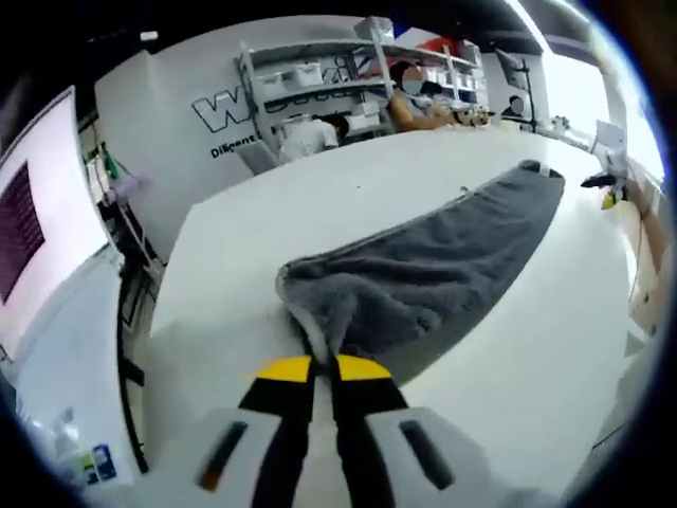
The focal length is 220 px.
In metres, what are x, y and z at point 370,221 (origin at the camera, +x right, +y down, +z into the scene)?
(0.065, -0.051, 0.354)

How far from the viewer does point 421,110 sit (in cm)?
135.6

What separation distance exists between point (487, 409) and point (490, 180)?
1.532 feet

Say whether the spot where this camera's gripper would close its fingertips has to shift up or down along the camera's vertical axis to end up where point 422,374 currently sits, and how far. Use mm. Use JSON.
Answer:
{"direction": "down", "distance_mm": 47}

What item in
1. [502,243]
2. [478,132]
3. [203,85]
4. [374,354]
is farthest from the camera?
[203,85]

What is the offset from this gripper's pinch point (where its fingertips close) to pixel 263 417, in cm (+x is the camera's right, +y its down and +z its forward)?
(-2.0, 0.4, -6.8)

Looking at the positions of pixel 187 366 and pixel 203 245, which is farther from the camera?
pixel 203 245

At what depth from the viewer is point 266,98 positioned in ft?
5.267

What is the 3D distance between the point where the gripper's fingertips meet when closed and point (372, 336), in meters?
0.055

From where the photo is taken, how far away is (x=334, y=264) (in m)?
0.236

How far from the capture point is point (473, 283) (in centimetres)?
18.7

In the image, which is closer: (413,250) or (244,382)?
(244,382)

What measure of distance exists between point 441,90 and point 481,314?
2.689m

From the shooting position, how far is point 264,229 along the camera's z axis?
428 millimetres

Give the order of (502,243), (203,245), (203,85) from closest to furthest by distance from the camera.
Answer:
1. (502,243)
2. (203,245)
3. (203,85)

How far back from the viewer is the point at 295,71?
4.937ft

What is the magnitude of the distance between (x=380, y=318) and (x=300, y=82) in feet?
7.080

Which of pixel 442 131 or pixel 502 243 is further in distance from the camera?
pixel 442 131

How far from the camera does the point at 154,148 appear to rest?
5.284 ft

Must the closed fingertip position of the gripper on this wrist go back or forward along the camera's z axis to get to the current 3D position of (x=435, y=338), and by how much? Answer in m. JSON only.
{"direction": "forward", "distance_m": 0.040}

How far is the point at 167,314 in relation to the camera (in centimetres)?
27.7

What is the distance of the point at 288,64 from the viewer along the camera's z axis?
6.221ft

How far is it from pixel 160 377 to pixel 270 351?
6.51 inches

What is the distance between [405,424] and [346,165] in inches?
27.85

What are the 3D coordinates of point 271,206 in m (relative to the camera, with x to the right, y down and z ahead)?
(-0.145, -0.113, 0.521)

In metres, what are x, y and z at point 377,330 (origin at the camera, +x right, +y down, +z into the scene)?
(0.037, 0.062, 0.168)

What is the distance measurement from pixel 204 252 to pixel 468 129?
1464 mm
